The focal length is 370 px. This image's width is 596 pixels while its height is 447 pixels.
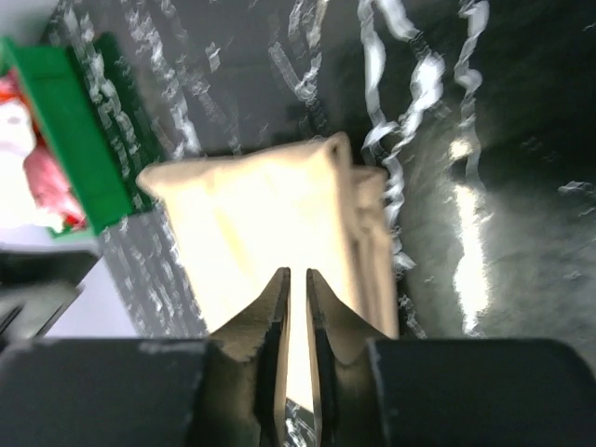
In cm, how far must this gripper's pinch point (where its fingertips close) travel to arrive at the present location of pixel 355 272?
5.6

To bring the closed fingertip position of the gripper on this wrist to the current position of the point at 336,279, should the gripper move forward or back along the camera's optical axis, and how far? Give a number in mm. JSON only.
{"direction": "forward", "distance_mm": 53}

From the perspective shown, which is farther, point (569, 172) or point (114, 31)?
point (114, 31)

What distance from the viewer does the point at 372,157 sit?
19.4cm

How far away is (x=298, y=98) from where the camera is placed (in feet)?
0.702

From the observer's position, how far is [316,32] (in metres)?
0.188

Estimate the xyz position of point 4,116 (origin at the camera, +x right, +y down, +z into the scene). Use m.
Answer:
(-0.357, -0.133, 0.432)

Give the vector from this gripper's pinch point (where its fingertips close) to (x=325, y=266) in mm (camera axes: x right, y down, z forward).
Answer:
(15, 3, 56)

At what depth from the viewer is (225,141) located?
0.281 metres

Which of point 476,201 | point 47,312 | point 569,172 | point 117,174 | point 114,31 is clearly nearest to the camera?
point 569,172

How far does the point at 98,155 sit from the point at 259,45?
0.341 meters

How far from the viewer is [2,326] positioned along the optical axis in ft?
0.814

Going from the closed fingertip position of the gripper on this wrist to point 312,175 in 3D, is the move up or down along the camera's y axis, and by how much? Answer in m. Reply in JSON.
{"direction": "up", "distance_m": 0.046}

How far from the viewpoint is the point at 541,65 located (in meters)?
0.129

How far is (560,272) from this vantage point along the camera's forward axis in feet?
0.496

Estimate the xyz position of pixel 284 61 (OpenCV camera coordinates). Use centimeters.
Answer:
(-1.0, -9.6, 21.0)

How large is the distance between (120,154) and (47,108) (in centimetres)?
9.3

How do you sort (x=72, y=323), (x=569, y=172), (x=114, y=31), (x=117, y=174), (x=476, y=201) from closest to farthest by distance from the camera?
(x=569, y=172) < (x=476, y=201) < (x=114, y=31) < (x=117, y=174) < (x=72, y=323)

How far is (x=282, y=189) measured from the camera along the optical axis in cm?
20.7

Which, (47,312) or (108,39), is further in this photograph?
(108,39)

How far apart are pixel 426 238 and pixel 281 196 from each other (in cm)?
8.3

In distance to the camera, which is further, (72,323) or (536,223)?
(72,323)

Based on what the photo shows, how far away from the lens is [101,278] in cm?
80.0

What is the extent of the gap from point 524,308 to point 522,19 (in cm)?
12.1

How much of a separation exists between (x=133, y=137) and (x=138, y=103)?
5.2 centimetres

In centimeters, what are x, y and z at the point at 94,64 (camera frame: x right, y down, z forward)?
(-23.0, -18.1, 40.0)
